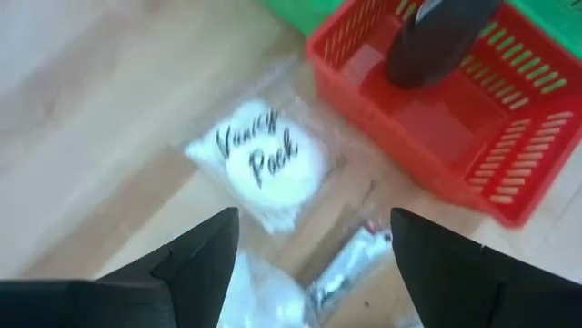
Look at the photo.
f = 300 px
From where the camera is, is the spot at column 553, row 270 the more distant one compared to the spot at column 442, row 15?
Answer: Yes
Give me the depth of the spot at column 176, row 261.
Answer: ~0.06 m
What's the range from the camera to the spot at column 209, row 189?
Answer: ~0.20 m
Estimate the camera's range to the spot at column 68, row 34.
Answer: ~0.21 m
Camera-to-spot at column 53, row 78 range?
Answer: ~0.20 m
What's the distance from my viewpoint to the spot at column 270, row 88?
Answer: ~0.22 m
